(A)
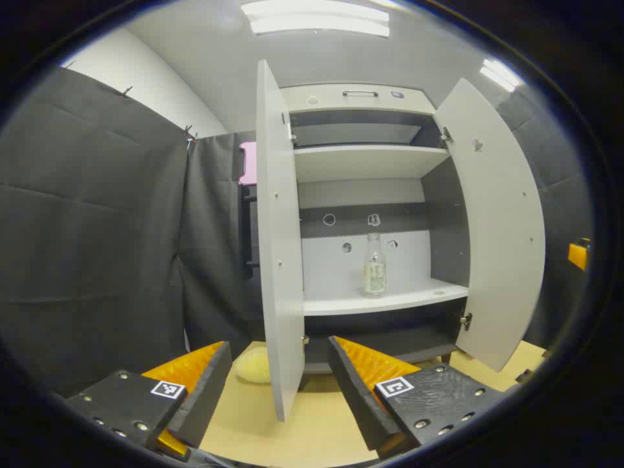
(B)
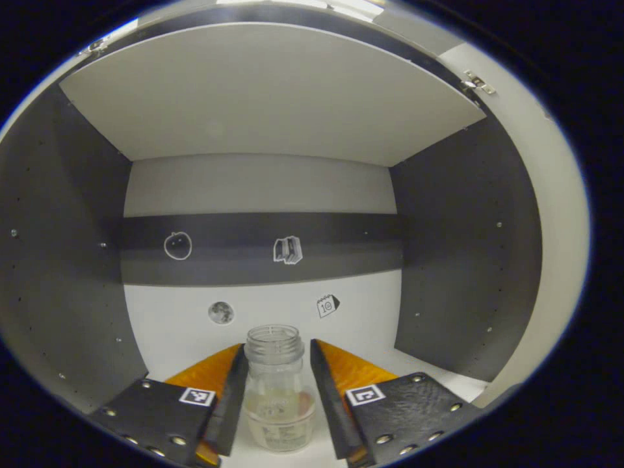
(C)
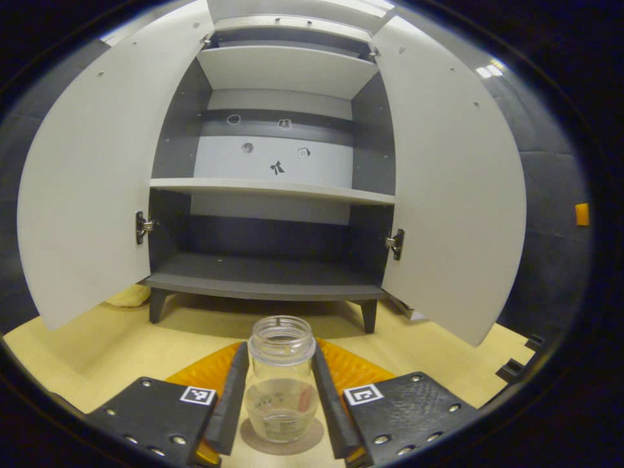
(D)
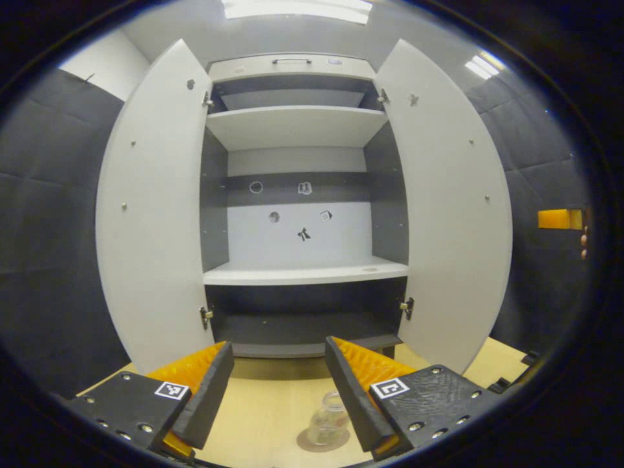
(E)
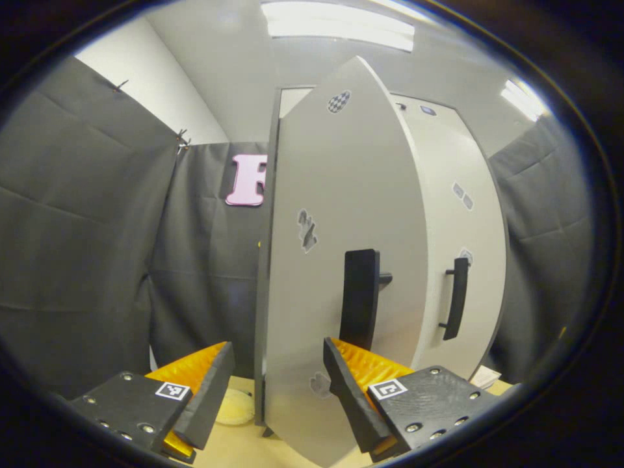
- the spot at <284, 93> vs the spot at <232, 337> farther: The spot at <232, 337>
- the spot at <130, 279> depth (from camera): 616 millimetres
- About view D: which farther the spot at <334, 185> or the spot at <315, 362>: The spot at <334, 185>
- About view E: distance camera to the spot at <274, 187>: 385 millimetres
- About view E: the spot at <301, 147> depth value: 334 millimetres
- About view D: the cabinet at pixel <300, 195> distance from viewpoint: 719 millimetres
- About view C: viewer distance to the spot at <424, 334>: 420 millimetres
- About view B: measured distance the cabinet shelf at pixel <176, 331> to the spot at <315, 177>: 378 millimetres
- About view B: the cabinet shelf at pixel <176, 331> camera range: 242 millimetres
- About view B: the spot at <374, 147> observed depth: 327 millimetres
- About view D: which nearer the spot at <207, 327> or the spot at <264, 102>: The spot at <207, 327>
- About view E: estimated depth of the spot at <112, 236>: 553 millimetres
